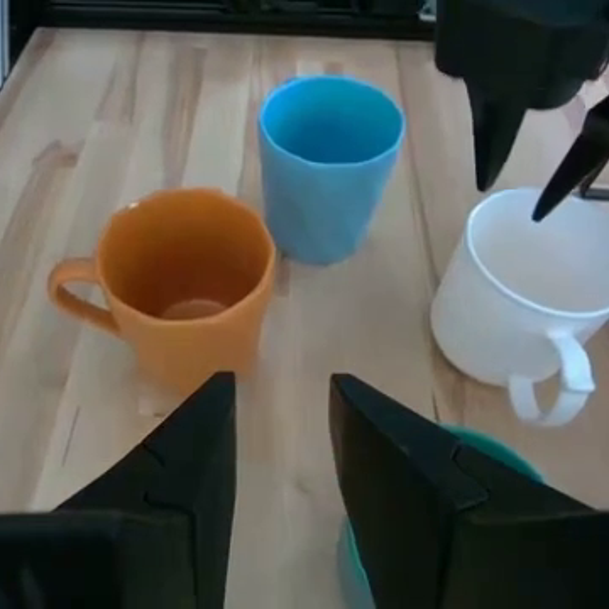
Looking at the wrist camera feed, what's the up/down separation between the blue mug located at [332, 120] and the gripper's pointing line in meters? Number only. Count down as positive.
-0.042
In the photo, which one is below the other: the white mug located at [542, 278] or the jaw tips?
the jaw tips
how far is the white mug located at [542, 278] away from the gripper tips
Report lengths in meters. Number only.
0.261
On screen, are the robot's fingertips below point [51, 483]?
no
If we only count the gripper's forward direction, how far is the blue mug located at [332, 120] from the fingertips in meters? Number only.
0.287
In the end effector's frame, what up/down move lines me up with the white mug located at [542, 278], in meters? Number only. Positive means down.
0.040
